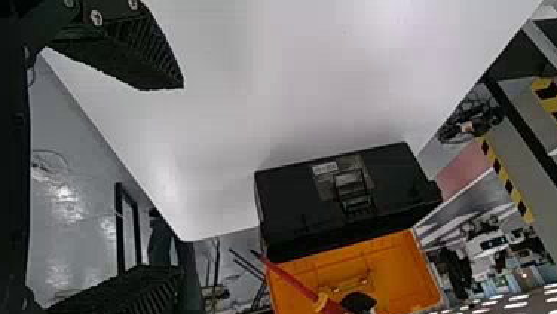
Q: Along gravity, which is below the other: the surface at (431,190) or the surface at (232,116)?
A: The surface at (232,116) is lower.
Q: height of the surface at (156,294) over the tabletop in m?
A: It's 0.255 metres up.
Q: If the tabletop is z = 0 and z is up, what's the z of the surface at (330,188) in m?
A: It's 0.072 metres up.
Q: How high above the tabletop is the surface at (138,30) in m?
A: Its height is 0.143 metres.
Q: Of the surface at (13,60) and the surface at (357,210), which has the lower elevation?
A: It's the surface at (357,210).
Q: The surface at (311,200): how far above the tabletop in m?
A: Its height is 0.087 metres.
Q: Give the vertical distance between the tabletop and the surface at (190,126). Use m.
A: It's 0.000 metres up.
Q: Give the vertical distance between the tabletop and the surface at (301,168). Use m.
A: Its height is 0.016 metres.
